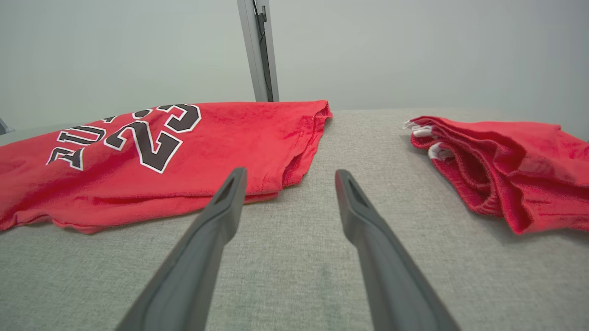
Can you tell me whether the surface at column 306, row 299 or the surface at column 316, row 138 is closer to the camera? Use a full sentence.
Of the surface at column 306, row 299 and the surface at column 316, row 138, nearest the camera position is the surface at column 306, row 299.
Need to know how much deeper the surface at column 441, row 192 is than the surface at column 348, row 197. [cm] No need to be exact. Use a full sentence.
With the surface at column 348, row 197 set to zero depth, the surface at column 441, row 192 sits at 11cm.
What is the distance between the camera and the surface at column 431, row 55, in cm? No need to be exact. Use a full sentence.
The surface at column 431, row 55 has a depth from the camera of 56cm.
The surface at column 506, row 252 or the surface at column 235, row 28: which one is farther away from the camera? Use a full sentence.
Looking at the surface at column 506, row 252 and the surface at column 235, row 28, the one further back is the surface at column 235, row 28.
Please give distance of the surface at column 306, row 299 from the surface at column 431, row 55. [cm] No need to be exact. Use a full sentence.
Measured in 3D, the distance from the surface at column 306, row 299 to the surface at column 431, row 55 is 65cm.
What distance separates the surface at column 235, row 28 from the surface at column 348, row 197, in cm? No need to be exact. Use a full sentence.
As the crow flies, the surface at column 235, row 28 to the surface at column 348, row 197 is 62cm.
